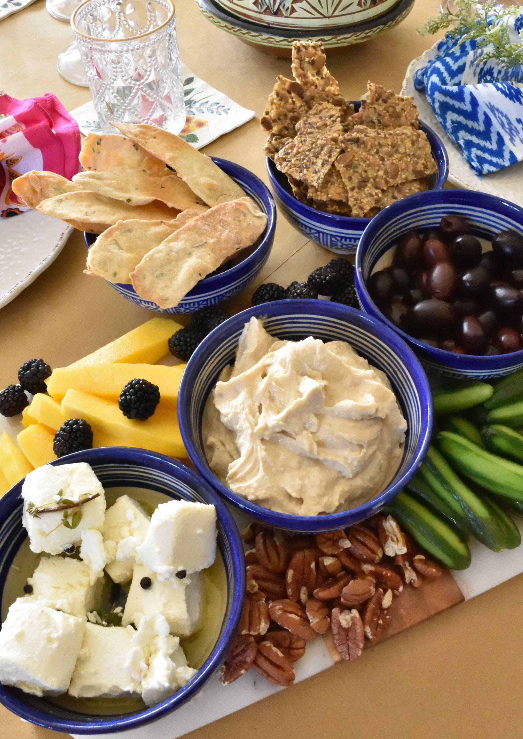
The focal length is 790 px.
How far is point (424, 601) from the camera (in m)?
0.454
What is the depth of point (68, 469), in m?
0.434
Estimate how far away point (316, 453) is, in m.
0.445
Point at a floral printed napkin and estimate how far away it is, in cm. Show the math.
Pixel: (197, 111)
Opposite edges: (71, 113), (253, 111)
Apparent span = √((253 - 71)² + (113 - 111)²) = 182 px
Actual span ≈ 16.7 cm
Distance = focal length × actual span / apparent span = 790 × 16.7 / 182 = 72.5 cm
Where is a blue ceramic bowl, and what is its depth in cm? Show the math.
Pixel: (300, 329)
Opposite edges: (182, 380), (431, 406)
Apparent span = √((431 - 182)² + (406 - 380)²) = 250 px
Actual span ≈ 15.3 cm
Distance = focal length × actual span / apparent span = 790 × 15.3 / 250 = 48.3 cm
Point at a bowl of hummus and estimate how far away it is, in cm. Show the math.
Pixel: (304, 413)
Opposite edges: (180, 391), (428, 435)
Apparent span = √((428 - 180)² + (435 - 391)²) = 252 px
Actual span ≈ 14.8 cm
Distance = focal length × actual span / apparent span = 790 × 14.8 / 252 = 46.4 cm
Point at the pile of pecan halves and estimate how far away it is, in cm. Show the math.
Pixel: (320, 592)
Opposite edges: (222, 668), (413, 542)
Apparent span = √((413 - 222)² + (668 - 542)²) = 229 px
Actual span ≈ 13.1 cm
Distance = focal length × actual span / apparent span = 790 × 13.1 / 229 = 45.2 cm
